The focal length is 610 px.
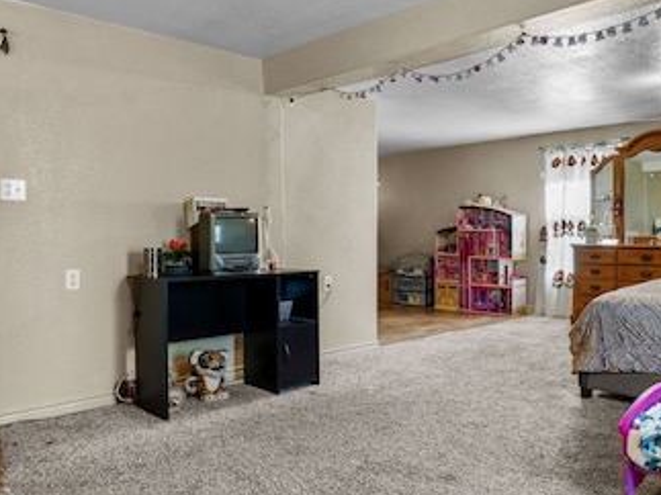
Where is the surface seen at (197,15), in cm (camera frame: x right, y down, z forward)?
(-71, -126, 334)

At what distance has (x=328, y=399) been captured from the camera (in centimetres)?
348

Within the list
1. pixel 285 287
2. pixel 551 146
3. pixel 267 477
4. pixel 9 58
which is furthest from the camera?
pixel 551 146

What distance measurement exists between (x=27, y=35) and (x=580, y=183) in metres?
5.24

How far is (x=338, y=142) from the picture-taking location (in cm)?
463

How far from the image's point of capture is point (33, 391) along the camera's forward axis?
334 cm

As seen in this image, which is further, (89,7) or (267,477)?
(89,7)

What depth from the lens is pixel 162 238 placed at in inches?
149

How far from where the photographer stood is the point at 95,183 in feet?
11.5

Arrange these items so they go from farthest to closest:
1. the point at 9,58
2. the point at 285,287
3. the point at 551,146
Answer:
the point at 551,146, the point at 285,287, the point at 9,58

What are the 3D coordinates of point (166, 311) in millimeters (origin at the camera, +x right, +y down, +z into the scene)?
(-833, 331, 3252)

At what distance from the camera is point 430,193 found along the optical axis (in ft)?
26.2

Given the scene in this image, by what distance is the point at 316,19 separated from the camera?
3.37 metres

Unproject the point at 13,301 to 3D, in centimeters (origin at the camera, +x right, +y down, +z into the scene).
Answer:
(-159, 27, 326)

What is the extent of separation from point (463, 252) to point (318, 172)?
3.27 metres

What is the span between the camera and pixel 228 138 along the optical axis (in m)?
4.02

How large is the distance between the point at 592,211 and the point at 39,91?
5192 mm

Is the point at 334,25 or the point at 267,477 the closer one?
the point at 267,477

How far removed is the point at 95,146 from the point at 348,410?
202 cm

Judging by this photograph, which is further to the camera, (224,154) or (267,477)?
(224,154)

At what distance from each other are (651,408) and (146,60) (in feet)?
10.5

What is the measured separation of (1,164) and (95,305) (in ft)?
2.88

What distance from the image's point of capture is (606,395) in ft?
11.2
